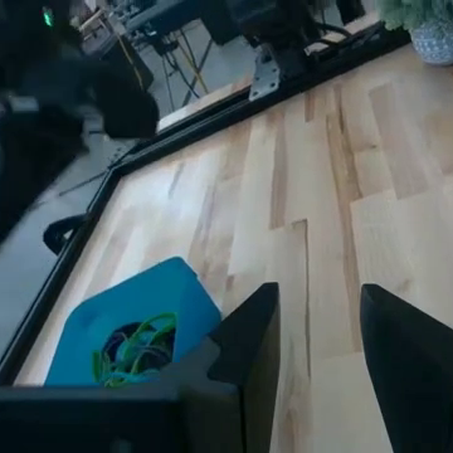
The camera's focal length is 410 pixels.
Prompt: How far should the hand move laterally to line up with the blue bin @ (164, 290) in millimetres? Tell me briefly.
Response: Best guess: 115 mm left.

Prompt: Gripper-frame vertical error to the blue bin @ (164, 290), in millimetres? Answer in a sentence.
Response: Move 113 mm down.

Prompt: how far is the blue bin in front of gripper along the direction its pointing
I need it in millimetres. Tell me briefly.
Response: 216 mm.

